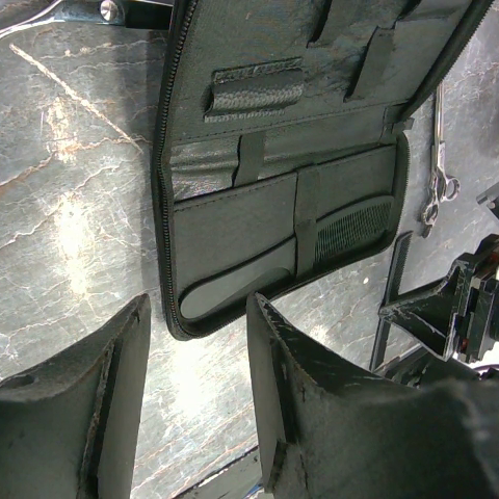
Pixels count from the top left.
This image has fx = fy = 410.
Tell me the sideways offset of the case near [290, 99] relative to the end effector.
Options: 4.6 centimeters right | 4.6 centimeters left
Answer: 4.6 centimeters right
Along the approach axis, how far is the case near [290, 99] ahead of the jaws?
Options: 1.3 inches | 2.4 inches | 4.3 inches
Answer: 4.3 inches
